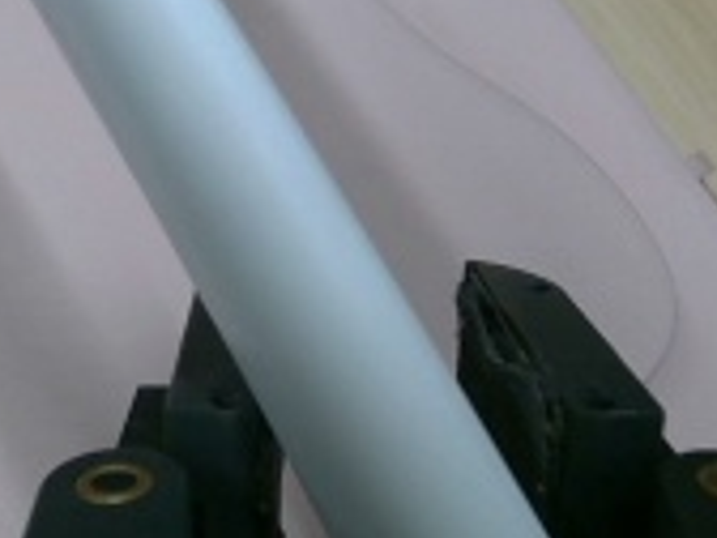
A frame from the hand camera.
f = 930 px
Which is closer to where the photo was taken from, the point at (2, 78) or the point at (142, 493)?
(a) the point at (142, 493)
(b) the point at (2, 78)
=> (a) the point at (142, 493)
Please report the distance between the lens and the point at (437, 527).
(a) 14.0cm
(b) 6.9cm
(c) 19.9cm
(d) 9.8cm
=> (b) 6.9cm
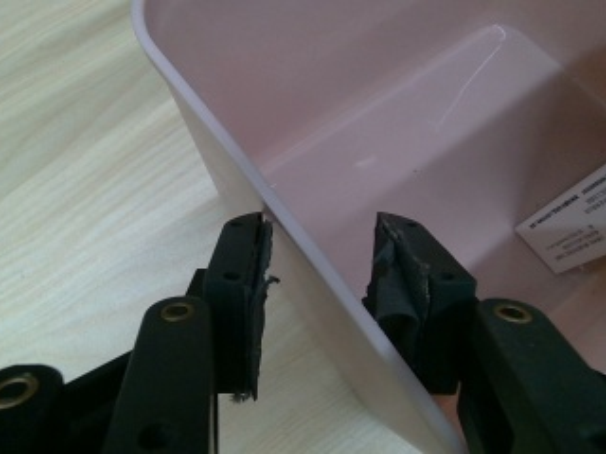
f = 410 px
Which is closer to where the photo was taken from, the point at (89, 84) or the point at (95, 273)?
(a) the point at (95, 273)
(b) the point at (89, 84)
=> (a) the point at (95, 273)
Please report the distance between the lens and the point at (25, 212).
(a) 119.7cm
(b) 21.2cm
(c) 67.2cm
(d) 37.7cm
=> (b) 21.2cm
